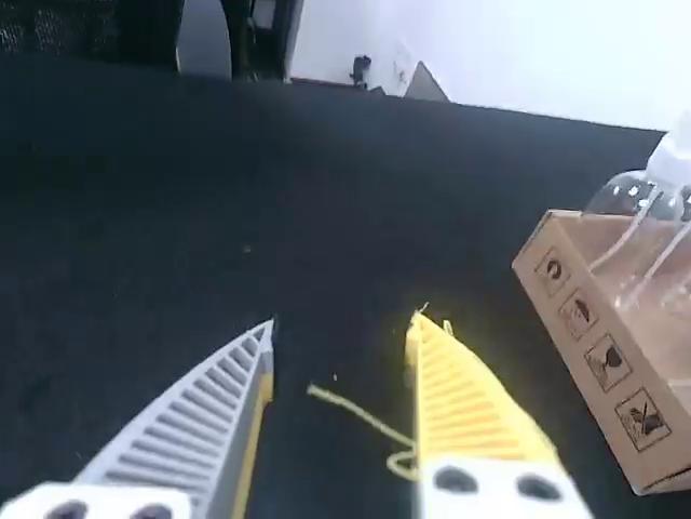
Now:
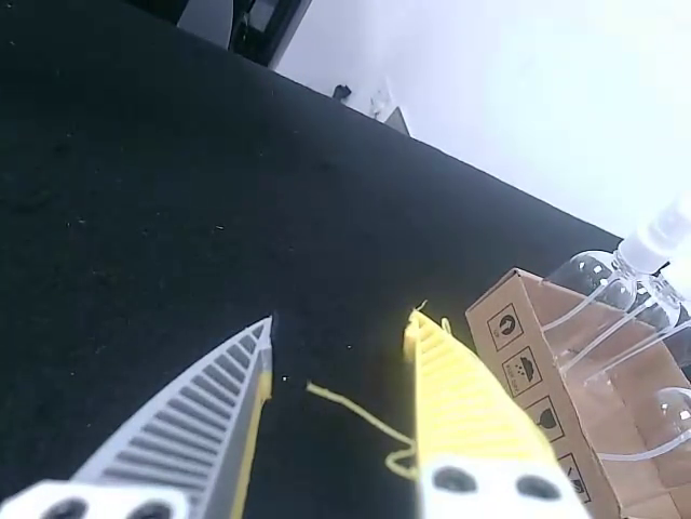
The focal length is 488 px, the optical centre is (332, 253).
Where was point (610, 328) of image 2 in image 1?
[671, 242]
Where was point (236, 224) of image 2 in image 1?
[263, 243]
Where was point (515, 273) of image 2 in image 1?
[550, 215]
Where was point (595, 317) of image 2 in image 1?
[650, 235]
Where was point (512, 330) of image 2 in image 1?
[560, 274]
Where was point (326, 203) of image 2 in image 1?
[347, 196]
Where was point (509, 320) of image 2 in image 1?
[555, 264]
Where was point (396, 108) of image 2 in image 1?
[419, 63]
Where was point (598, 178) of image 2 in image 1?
[647, 76]
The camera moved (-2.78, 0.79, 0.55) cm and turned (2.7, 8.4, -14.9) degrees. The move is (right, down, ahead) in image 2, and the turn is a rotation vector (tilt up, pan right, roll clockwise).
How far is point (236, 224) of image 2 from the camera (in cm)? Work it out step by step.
Match in image 1: (263, 243)
Lens distortion: small
With the camera's turn undone = (263, 243) rotated by (-2.7, -8.4, 14.9) degrees = (191, 238)
Shift in x = 191 - 236 = -45 px
Pixels from centre = 191 - 332 = -141 px
Depth = (focal length · move right - pixels from centre · move ahead) / shift = (488 · (-2.78) - (-141) · 0.55) / (-45) = (-1356.64 - (-77.55)) / (-45) = -1279.09 / (-45) = 28.4 cm
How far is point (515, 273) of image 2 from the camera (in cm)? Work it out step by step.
Match in image 1: (550, 215)
Lens distortion: small
With the camera's turn undone = (550, 215) rotated by (-2.7, -8.4, 14.9) degrees = (469, 285)
Shift in x = 469 - 515 = -46 px
Pixels from centre = 469 - 332 = 137 px
Depth = (focal length · move right - pixels from centre · move ahead) / shift = (488 · (-2.78) - 137 · 0.55) / (-46) = (-1356.64 - 75.35) / (-46) = -1431.99 / (-46) = 31.1 cm
